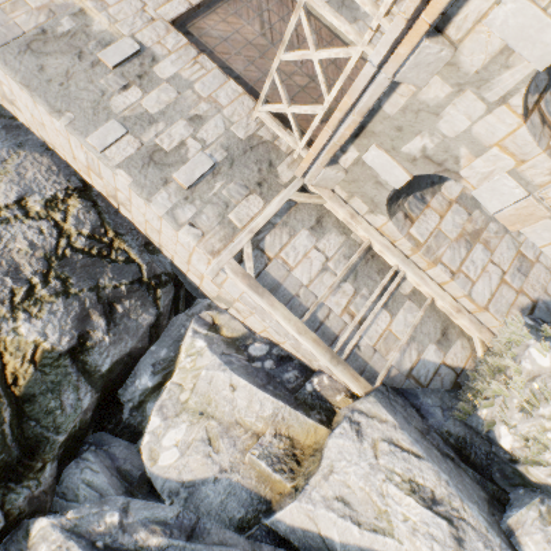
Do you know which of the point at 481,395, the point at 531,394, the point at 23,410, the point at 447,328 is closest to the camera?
the point at 531,394

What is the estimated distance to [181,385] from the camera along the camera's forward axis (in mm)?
7914

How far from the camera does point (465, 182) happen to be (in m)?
5.91

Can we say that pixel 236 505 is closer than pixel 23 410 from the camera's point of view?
Yes

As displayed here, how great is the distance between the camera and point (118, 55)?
7.61 m

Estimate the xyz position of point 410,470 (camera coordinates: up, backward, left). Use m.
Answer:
(-2.46, -5.99, -1.73)

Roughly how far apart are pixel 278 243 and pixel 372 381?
2.76 metres

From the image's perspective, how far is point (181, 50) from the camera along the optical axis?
8.09m

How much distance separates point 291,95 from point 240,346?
16.9 ft

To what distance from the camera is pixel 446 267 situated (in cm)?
777

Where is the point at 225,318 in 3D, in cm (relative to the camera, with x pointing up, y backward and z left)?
(-81, -886, 101)

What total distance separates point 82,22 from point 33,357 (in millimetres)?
6052

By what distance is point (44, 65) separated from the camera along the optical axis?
7.30 metres

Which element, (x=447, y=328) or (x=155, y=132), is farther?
(x=447, y=328)

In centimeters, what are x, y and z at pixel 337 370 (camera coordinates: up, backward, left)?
(-146, -717, -98)

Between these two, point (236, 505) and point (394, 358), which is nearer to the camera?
point (236, 505)

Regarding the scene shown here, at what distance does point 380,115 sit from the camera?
234 inches

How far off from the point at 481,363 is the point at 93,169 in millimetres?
7640

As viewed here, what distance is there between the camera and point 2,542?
6362 millimetres

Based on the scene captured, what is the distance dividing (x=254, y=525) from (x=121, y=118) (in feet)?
21.9

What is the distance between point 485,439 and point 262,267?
4.34m

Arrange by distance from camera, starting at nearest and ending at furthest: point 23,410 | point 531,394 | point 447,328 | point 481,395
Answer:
point 531,394
point 23,410
point 481,395
point 447,328

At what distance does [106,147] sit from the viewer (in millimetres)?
7183
